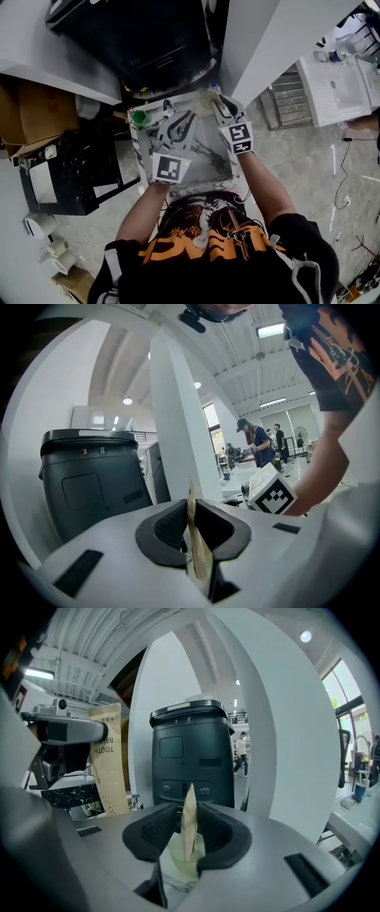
The distance of the surface at (x=180, y=415) from the surface at (x=164, y=410) is about 13 centimeters.
The surface at (x=203, y=441) sits 43 centimeters from the camera.
The distance from the camera to the surface at (x=185, y=408) is 38 centimeters.
